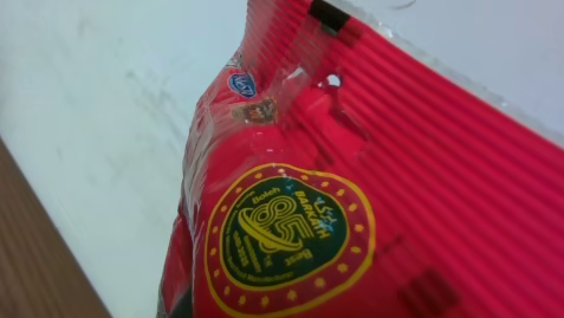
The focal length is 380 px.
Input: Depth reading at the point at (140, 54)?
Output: Depth: 27.5 cm.
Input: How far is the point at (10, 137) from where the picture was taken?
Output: I'd say 32.9 cm.
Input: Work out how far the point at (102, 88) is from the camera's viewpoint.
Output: Roughly 28.9 cm.
